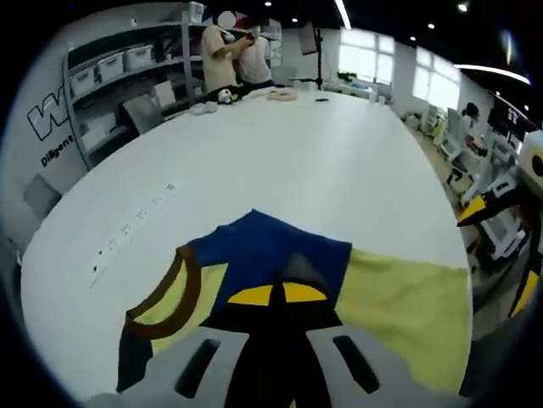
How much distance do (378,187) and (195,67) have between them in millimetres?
3245

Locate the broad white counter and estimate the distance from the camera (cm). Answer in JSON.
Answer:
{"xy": [297, 161], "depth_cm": 38.2}

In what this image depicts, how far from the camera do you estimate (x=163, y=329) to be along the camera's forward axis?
132 millimetres

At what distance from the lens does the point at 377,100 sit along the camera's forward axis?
127.1cm

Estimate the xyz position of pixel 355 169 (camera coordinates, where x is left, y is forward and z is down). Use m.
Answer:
(-0.174, 0.364, -0.076)

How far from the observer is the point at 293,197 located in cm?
29.5

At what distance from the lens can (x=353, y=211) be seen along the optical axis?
271mm

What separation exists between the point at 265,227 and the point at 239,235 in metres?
0.037

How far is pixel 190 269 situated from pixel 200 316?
6.2 centimetres

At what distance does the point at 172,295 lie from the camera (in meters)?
0.166

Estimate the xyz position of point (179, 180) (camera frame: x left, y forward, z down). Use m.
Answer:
(0.203, 0.341, -0.050)

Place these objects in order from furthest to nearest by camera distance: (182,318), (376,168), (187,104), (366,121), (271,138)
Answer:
(187,104) > (366,121) > (271,138) > (376,168) > (182,318)

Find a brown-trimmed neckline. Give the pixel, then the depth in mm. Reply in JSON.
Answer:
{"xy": [188, 303], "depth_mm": 162}

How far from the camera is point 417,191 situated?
12.17 inches

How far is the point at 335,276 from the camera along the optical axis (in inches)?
7.34

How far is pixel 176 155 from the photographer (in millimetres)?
431

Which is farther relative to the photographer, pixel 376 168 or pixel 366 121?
pixel 366 121

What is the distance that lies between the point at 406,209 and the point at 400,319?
0.205 metres

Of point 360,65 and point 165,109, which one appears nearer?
point 165,109
